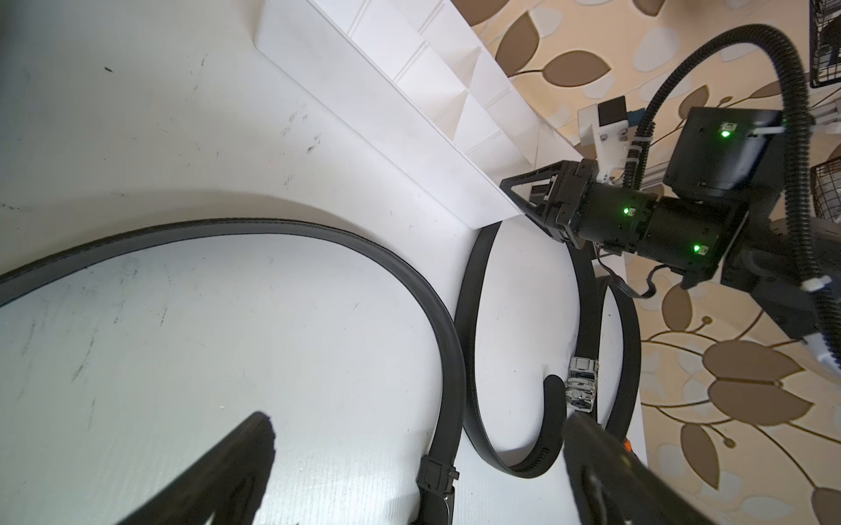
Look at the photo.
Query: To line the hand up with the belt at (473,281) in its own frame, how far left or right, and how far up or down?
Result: 2.7 in right, 3.8 in down
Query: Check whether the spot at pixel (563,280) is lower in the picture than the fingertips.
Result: no
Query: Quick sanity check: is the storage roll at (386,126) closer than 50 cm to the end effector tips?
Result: yes
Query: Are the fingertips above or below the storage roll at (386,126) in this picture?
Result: below
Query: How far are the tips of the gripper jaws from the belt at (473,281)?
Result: approx. 10.9 in
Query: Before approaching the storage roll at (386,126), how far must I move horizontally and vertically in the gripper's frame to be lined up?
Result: 1.2 in left, 2.7 in up
